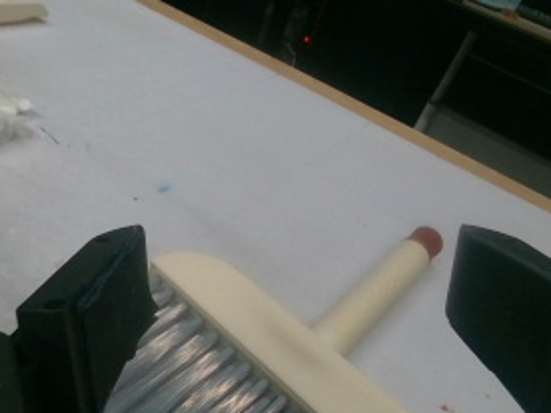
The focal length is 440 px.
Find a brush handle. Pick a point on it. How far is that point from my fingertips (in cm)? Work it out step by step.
Where the fingertips would meet: pixel (299, 264), depth ≈ 11.2 cm
Brush handle: pixel (346, 324), depth ≈ 22.9 cm
Forward = object depth − fingertip depth = 22.9 − 11.2 = 11.7 cm
Right of the fingertips ≈ 3.4 cm
Down from the fingertips ≈ 3.8 cm
Distance = √(forward² + right² + down²) = √(11.7² + 3.4² + 3.8²) = 12.8 cm
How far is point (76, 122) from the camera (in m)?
0.304
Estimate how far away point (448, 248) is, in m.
0.315
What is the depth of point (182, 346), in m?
0.184
